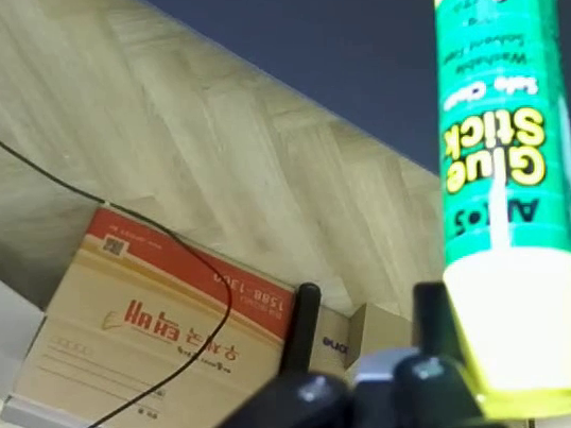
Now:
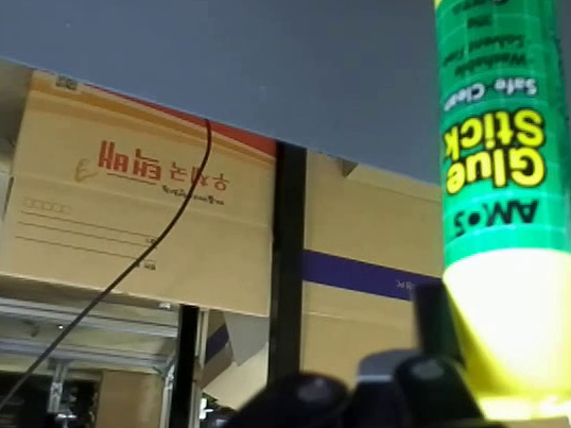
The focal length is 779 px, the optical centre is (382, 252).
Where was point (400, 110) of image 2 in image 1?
[413, 93]
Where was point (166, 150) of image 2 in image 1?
[187, 317]
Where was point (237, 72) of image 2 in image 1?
[312, 46]
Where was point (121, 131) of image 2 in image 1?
[151, 294]
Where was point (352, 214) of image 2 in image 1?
hidden
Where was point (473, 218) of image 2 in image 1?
moved
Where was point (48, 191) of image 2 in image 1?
[74, 333]
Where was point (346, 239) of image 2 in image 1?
hidden
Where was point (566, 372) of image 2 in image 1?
moved
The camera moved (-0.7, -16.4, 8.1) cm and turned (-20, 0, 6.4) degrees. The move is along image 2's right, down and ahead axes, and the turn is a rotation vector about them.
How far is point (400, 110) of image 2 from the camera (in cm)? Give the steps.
Match in image 1: (413, 93)
Lens distortion: small
Corrected for the turn = (413, 93) rotated by (20, 0, -6.4) degrees = (380, -228)
Disparity in y = -228 - 110 = -338 px
Pixels from centre = -228 - 252 = -480 px
Depth = (focal length * move down - pixels from centre * move ahead) / disparity = (779 * (-16.4) - (-480) * 8.1) / (-338) = (-12775.6 - (-3888)) / (-338) = -8887.6 / (-338) = 26.3 cm
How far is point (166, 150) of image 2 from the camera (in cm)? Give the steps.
Match in image 1: (187, 317)
Lens distortion: small
Corrected for the turn = (187, 317) rotated by (20, 0, -6.4) degrees = (175, 63)
Disparity in y = 63 - 150 = -87 px
Pixels from centre = 63 - 252 = -189 px
Depth = (focal length * move down - pixels from centre * move ahead) / disparity = (779 * (-16.4) - (-189) * 8.1) / (-87) = (-12775.6 - (-1530.9)) / (-87) = -11244.7 / (-87) = 129.2 cm
